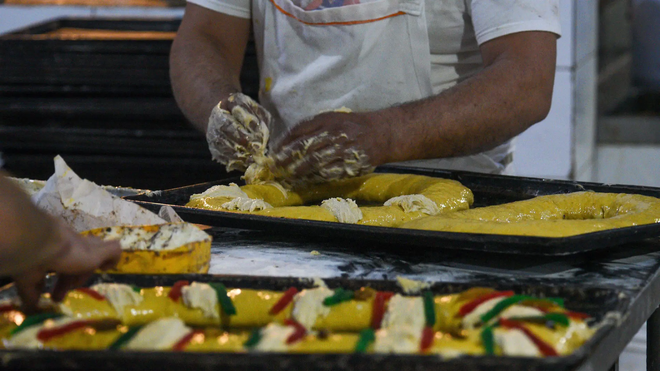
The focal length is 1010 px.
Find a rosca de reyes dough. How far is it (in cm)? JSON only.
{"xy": [300, 322], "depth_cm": 89.0}
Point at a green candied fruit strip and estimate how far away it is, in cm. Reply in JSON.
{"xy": [511, 302], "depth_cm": 87.7}
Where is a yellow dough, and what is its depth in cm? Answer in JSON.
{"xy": [352, 191], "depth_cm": 137.3}
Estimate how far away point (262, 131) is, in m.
1.353
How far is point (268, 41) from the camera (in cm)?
159.6
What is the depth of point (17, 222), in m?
0.795
